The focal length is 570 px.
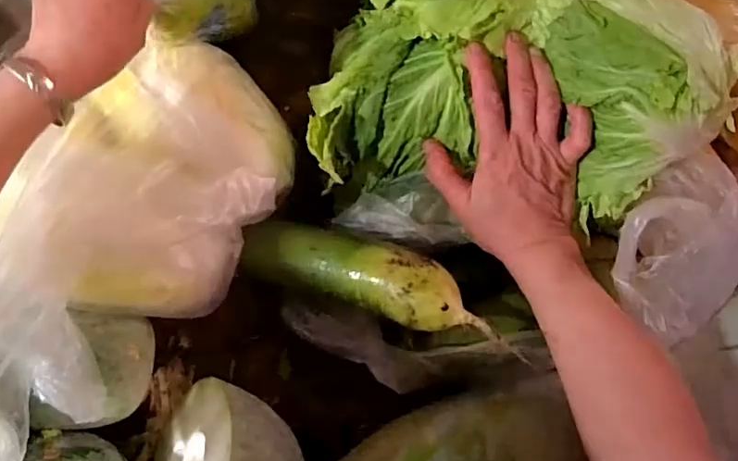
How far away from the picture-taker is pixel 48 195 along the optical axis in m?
0.342

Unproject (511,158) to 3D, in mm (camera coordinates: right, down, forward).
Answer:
(108, -50, 415)

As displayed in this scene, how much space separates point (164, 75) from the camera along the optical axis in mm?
430

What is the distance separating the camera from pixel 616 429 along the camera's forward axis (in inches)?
12.46

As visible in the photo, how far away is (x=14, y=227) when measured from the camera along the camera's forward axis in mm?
332

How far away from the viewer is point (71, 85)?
294 mm

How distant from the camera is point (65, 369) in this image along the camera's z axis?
13.23 inches

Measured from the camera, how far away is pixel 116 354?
38.9 cm

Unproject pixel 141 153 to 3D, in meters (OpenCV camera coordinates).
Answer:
(-0.162, -0.056, 0.383)

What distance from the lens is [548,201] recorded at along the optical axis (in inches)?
16.54

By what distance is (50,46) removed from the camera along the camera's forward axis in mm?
288

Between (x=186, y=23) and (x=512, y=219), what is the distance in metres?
0.298

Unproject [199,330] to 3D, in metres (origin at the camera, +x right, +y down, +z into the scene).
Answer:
(-0.145, 0.089, 0.478)
